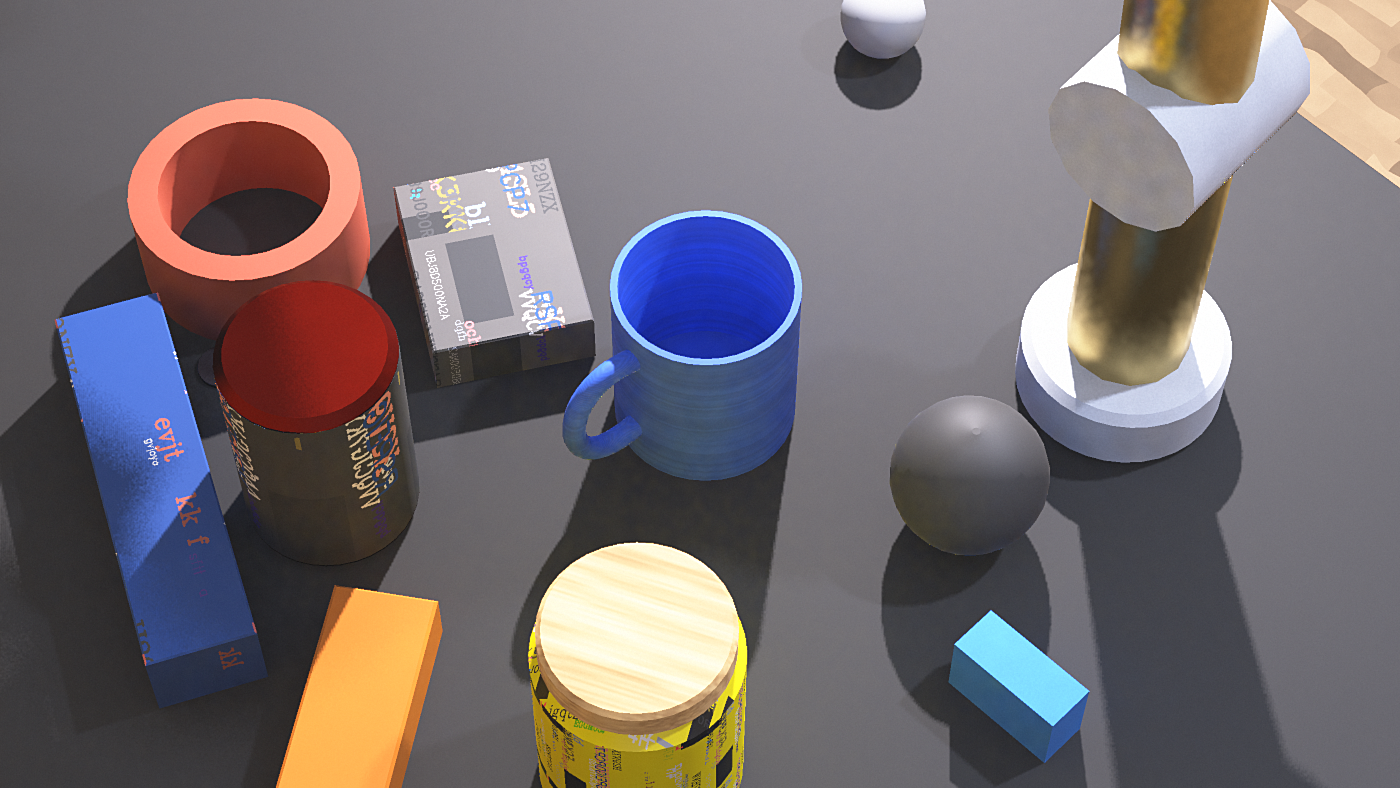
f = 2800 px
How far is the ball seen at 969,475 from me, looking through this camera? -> 1.14m
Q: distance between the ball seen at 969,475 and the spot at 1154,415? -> 0.10m
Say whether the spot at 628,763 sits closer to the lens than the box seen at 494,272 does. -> yep
